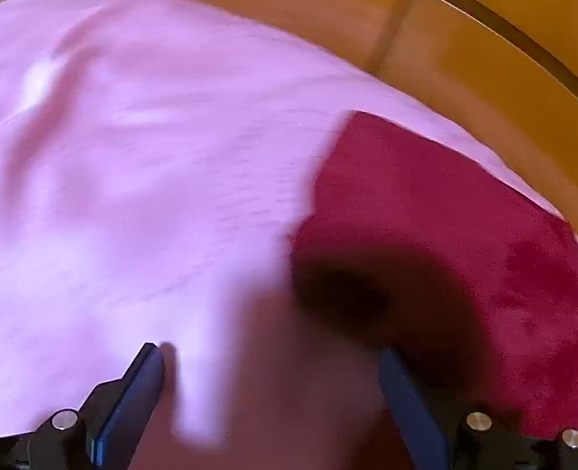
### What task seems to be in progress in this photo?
The task appears to be handling or folding a piece of fabric.

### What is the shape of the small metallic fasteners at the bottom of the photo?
Round

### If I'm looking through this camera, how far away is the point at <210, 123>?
about 20.9cm

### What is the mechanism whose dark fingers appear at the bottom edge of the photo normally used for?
It is normally used for grasping and holding objects.

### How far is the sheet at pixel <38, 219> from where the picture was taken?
about 12.1cm

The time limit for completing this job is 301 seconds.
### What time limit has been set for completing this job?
The time limit is 301 seconds.

